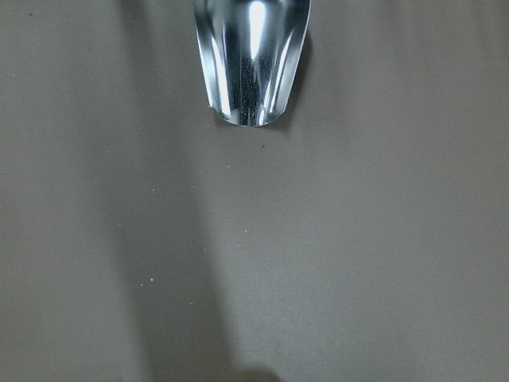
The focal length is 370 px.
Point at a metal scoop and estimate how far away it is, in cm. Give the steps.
Location: (250, 40)
Edges: (201, 62), (297, 62)
Apparent size = 297 − 201 = 96 px
Actual size ≈ 8.4 cm
Depth = focal length × actual size / apparent size = 370 × 8.4 / 96 = 32.4 cm
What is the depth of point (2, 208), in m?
0.356
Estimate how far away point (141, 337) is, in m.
0.361
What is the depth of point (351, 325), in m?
0.357
